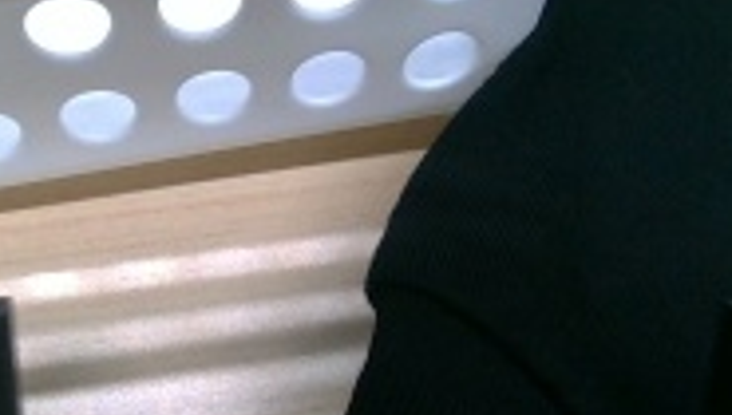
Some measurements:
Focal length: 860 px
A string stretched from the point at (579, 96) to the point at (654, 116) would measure 0.5 inches.
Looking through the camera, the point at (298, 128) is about 4.6 inches away.
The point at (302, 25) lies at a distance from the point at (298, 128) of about 0.7 inches.
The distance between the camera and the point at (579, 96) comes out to 5.7 inches.
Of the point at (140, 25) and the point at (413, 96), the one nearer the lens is the point at (140, 25).
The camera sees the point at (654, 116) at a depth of 5.6 inches.
